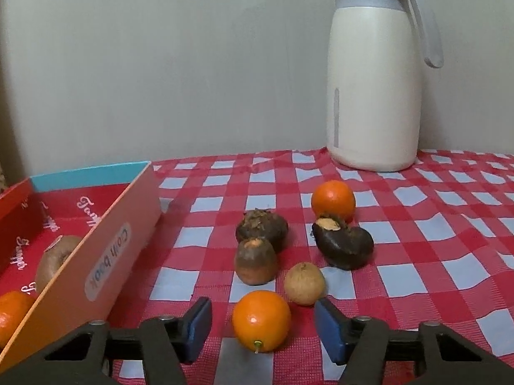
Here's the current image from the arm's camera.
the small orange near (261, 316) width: 3.1cm
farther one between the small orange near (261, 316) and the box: The box
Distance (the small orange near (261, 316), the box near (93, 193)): 24.4cm
